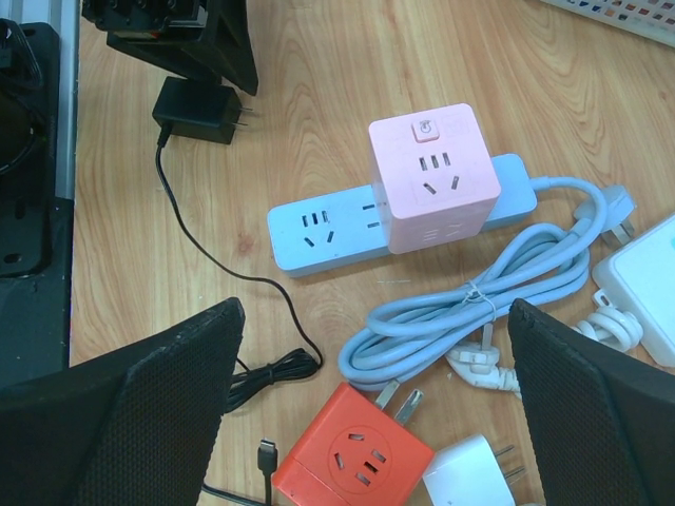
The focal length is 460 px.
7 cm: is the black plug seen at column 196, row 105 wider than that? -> Nope
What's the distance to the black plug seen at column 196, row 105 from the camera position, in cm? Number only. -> 31.6
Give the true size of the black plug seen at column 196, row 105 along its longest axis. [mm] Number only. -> 56
